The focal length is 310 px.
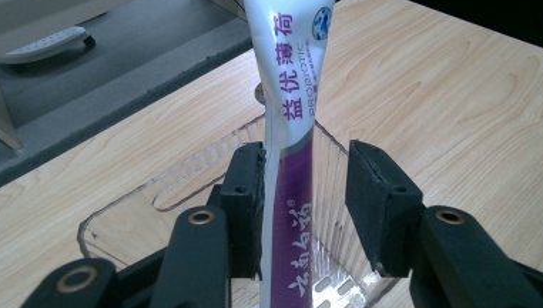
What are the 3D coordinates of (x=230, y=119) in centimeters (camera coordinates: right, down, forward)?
(-4.2, -3.5, 31.3)

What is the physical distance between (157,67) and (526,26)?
1.308 meters

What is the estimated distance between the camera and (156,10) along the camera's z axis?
1.679 metres

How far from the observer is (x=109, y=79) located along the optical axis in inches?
52.83

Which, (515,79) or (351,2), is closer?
(515,79)

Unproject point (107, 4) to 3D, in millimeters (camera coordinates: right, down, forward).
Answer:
(-573, -522, 1072)

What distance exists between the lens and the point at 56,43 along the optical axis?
1.362 meters

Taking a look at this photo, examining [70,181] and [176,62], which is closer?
[70,181]

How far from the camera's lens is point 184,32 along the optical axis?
1517mm

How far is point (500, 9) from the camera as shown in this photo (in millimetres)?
836

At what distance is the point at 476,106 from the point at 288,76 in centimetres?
28.4

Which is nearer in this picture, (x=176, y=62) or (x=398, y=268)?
(x=398, y=268)

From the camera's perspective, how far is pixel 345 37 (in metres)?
0.377

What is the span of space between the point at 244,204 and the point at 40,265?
250mm

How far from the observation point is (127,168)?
28.7cm

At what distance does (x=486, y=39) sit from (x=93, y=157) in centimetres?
44.5

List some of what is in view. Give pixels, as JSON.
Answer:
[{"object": "clear plastic box", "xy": [114, 217]}]

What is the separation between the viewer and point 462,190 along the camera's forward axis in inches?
9.38
